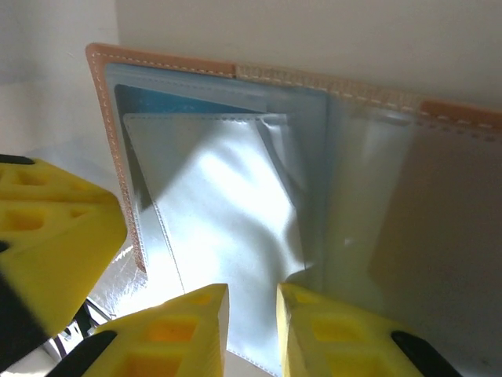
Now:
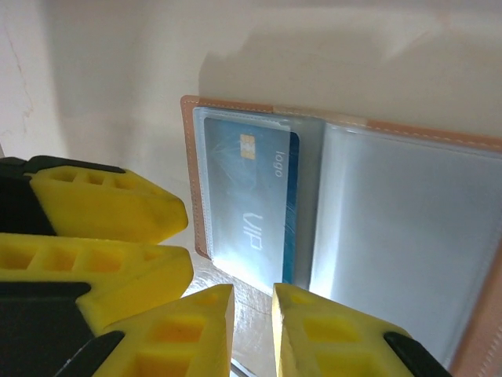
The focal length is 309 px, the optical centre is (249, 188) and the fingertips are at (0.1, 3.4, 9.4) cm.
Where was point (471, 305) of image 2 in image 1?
out of view
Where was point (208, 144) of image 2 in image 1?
[132, 126]
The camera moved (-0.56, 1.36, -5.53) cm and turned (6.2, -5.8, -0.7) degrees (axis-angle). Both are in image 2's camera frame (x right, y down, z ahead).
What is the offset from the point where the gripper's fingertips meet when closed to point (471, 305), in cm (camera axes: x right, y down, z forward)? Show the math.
Match in image 1: out of view, so can't triangulate
Depth: about 10.2 cm
Right of the camera = (x - centre x) * depth / focal length = (471 - 249) * 10.2 / 309 = 7.3 cm
Down from the camera = (y - centre y) * depth / focal length = (305 - 188) * 10.2 / 309 = 3.9 cm
From the fingertips = (right, down, depth) - fingertips = (7.3, 3.9, 10.2) - (0.1, 3.4, 9.4) = (7.2, 0.5, 0.8) cm
Would closing now pinch that exact spot? no
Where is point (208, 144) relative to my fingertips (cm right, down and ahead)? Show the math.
Match in image 1: (132, 126)
Lens distortion: small
Without the rotation = (132, 126) rotated by (-6.2, 5.8, 0.7) degrees = (169, 160)
Shift in x = 169 - 208 = -39 px
Pixels from centre = 169 - 249 = -80 px
Depth = (focal length * move right - pixels from centre * move ahead) / shift = (309 * (-0.56) - (-80) * (-5.53)) / (-39) = (-173.04 - 442.4) / (-39) = -615.44 / (-39) = 15.8 cm
Right of the camera = (x - centre x) * depth / focal length = (208 - 249) * 15.8 / 309 = -2.1 cm
Down from the camera = (y - centre y) * depth / focal length = (144 - 188) * 15.8 / 309 = -2.2 cm
From the fingertips = (right, down, depth) - fingertips = (-2.1, -2.2, 15.8) - (0.1, 3.4, 9.4) = (-2.2, -5.6, 6.4) cm
Would closing now pinch that exact spot? no
